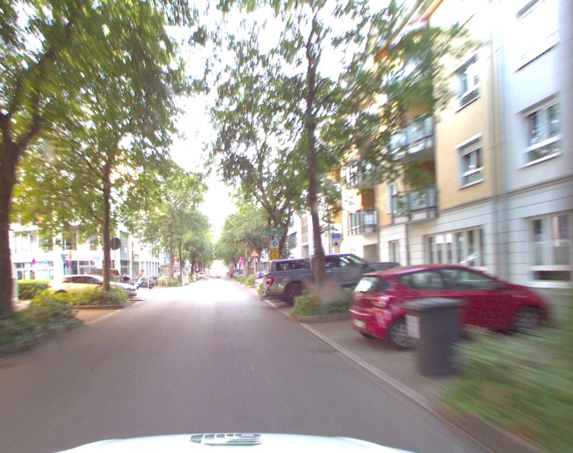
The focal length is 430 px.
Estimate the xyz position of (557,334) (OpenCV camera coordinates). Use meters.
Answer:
(2.23, 0.92, 3.98)

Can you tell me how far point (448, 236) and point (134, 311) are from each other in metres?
13.0

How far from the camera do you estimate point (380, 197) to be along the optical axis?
2513cm

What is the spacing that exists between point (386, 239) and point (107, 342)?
17.8 m

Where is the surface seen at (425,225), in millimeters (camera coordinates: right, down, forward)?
(5790, 50, 19952)

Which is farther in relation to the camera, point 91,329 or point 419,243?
point 419,243

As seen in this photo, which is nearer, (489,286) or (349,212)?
(489,286)

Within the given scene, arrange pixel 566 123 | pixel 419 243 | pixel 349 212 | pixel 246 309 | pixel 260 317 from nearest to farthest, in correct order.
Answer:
1. pixel 566 123
2. pixel 260 317
3. pixel 246 309
4. pixel 419 243
5. pixel 349 212

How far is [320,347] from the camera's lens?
8.71m

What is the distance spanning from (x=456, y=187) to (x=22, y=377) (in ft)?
52.2

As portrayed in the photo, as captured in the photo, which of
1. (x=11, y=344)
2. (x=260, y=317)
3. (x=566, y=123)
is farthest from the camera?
(x=260, y=317)

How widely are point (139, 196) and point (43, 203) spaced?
20.0 ft

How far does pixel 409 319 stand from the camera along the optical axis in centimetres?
651

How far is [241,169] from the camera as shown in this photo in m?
12.7

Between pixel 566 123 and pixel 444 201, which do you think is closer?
pixel 566 123

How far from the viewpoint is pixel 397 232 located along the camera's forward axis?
75.2 ft

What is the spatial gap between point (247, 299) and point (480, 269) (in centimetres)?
1515

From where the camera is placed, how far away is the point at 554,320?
13.2ft

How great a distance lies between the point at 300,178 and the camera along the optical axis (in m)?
16.1

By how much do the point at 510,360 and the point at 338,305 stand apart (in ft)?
28.4

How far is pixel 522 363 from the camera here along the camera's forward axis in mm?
4437

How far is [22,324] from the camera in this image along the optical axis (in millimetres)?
9007

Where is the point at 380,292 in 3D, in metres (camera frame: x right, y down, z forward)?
(1.66, 1.24, 8.33)
